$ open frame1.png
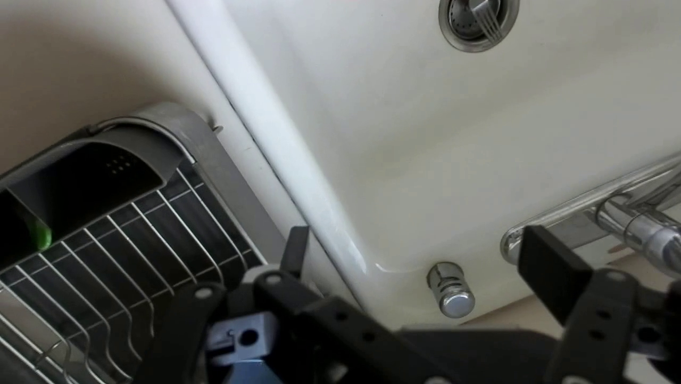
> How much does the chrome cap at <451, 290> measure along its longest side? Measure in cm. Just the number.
6.6
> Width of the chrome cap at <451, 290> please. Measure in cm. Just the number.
4.0
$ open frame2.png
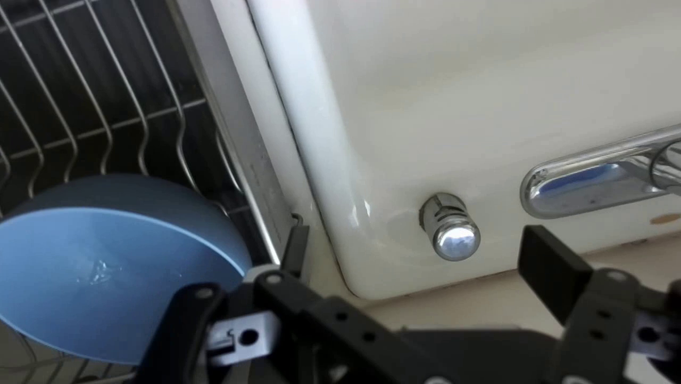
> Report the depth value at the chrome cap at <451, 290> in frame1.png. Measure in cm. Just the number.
43.1
